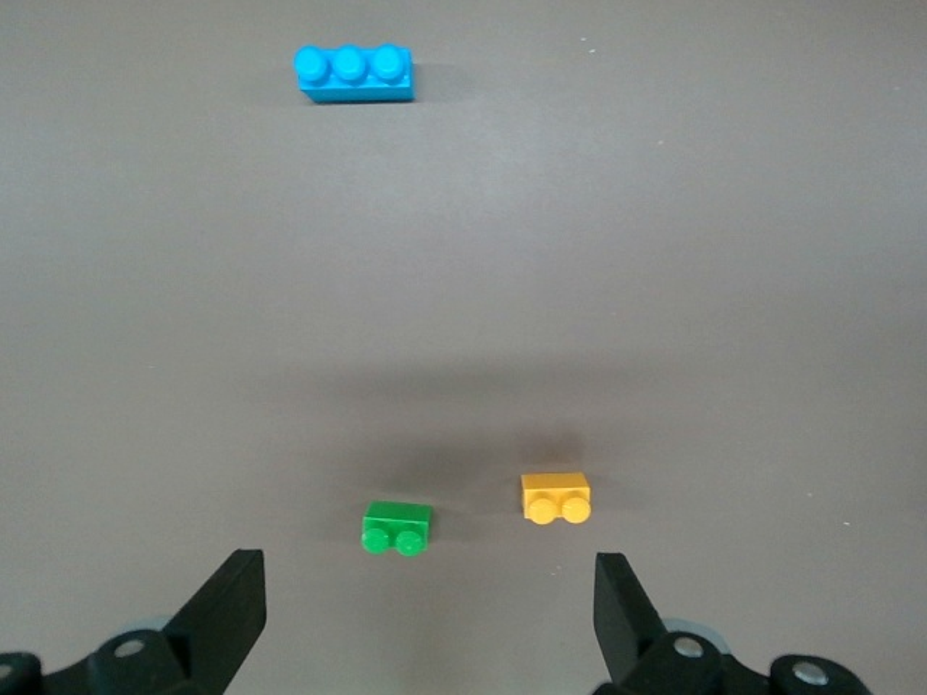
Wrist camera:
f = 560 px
* **side offset from the jaws to the green brick at column 394, row 524:** Left 6.1 cm.
* **forward reach from the fingertips to the block at column 349, row 73:** 31.5 cm.
* **left-right and up-down from the gripper's centerline to the block at column 349, row 73:** Left 8.7 cm, up 26.5 cm.
* **tool tip to the green brick at column 394, row 524 along axis:** 36.2 cm.
